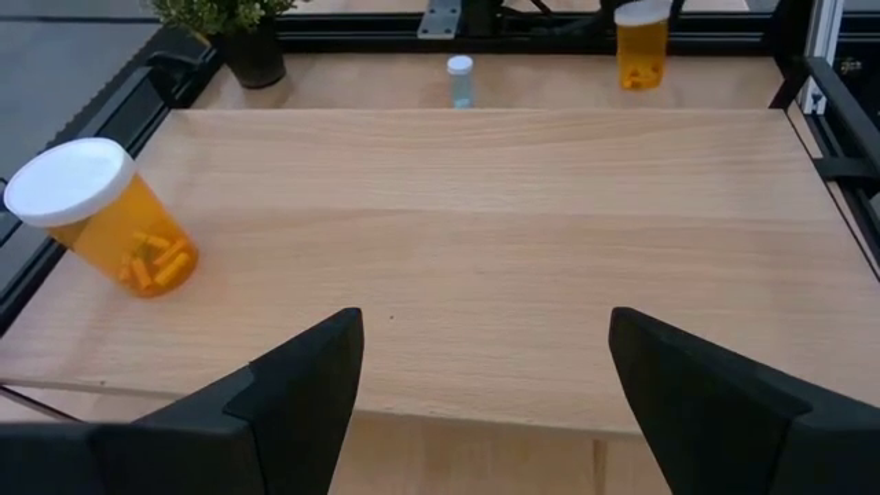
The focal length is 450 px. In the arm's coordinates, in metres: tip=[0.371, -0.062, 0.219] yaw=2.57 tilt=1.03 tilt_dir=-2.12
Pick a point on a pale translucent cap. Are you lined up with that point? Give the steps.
Pale translucent cap: at (74, 179)
Where the gripper would land, going straight down: (478, 433)
Gap right in the image ≈ -0.160 m
Gap up in the image ≈ 0.080 m
Image right, in the arm's axes = (cos(yaw), sin(yaw)) = (cos(2.57), sin(2.57)) = (-0.841, 0.541)
Image up, in the arm's axes = (-sin(yaw), cos(yaw)) = (-0.541, -0.841)
Move = gap right * image right + gap up * image up = -0.160 * (-0.841, 0.541) + 0.080 * (-0.541, -0.841) = (0.091, -0.154) m
Goal = tip + move = (0.371, -0.062) + (0.091, -0.154) = (0.462, -0.216) m
Length of the move = sqrt(0.091^2 + (-0.154)^2) = 0.179 m
Lined up (within 0.02 m)? 0.179 >= 0.02, so no
